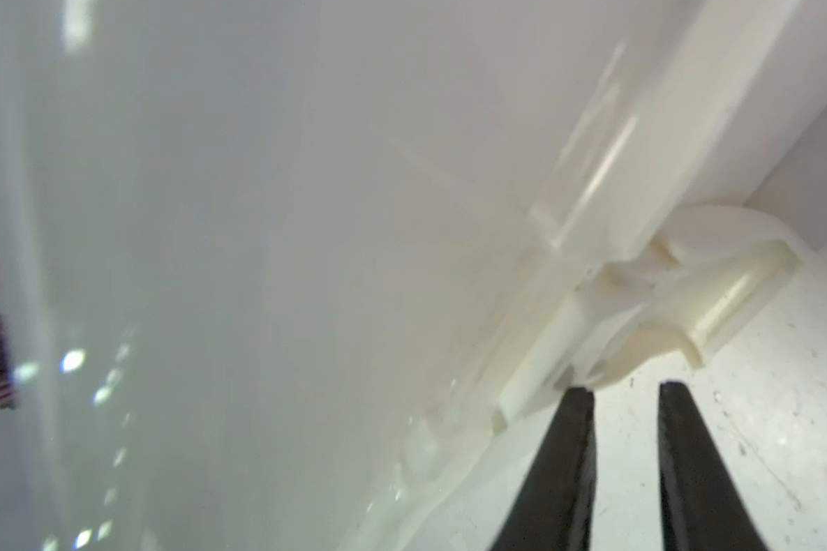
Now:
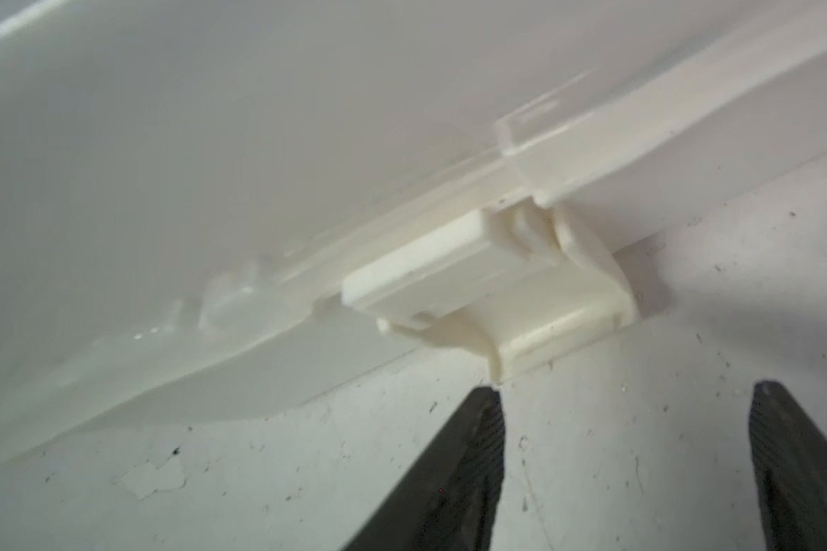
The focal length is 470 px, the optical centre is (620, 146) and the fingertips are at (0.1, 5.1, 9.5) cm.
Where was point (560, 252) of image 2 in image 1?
[681, 266]
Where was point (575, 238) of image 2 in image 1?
[687, 247]
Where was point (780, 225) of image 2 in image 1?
out of view
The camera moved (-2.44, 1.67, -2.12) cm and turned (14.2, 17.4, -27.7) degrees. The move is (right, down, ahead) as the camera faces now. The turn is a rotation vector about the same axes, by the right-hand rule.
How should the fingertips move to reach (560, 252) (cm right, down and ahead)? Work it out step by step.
Match in image 1: (681, 266)
Lens distortion: small
With the camera's turn undone = (681, 266) rotated by (-14.2, -17.4, 27.7) degrees = (438, 383)
Shift in y = 383 - 252 = 131 px
Pixels from centre = 383 - 146 = 237 px
Depth = (focal length × move down - pixels from centre × move ahead) / shift = (470 × 1.67 - 237 × (-2.12)) / 131 = (784.9 - (-502.44)) / 131 = 1287.34 / 131 = 9.8 cm
Right of the camera = (x - centre x) × depth / focal length = (560 - 620) × 9.8 / 470 = -1.3 cm
Down from the camera = (y - centre y) × depth / focal length = (252 - 146) × 9.8 / 470 = 2.2 cm
From the fingertips = (right, down, depth) - fingertips = (-1.3, 2.2, 9.8) - (0.1, 5.1, 9.5) = (-1.4, -2.9, 0.3) cm
Between the fingers? no
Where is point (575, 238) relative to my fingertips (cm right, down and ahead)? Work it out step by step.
Match in image 1: (687, 247)
Lens distortion: small
With the camera's turn undone = (687, 247) rotated by (-14.2, -17.4, 27.7) degrees = (456, 364)
Shift in y = 364 - 238 = 126 px
Pixels from centre = 364 - 146 = 218 px
Depth = (focal length × move down - pixels from centre × move ahead) / shift = (470 × 1.67 - 218 × (-2.12)) / 126 = (784.9 - (-462.16)) / 126 = 1247.06 / 126 = 9.9 cm
Right of the camera ≈ -1.0 cm
Down from the camera ≈ 1.8 cm
From the fingertips = (right, down, depth) - fingertips = (-1.0, 1.8, 9.9) - (0.1, 5.1, 9.5) = (-1.1, -3.3, 0.4) cm
Between the fingers? no
